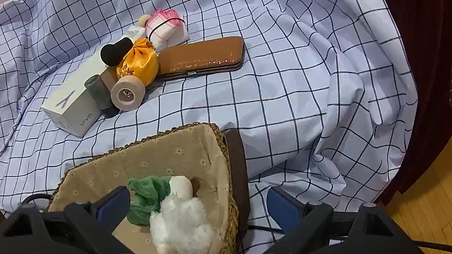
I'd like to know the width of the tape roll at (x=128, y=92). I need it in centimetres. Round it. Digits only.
5
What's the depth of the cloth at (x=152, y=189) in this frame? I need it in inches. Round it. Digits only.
10
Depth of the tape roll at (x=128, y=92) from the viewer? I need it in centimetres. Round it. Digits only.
36
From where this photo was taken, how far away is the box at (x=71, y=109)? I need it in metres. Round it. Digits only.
0.34
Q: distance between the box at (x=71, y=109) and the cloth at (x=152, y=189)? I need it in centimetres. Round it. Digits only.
19
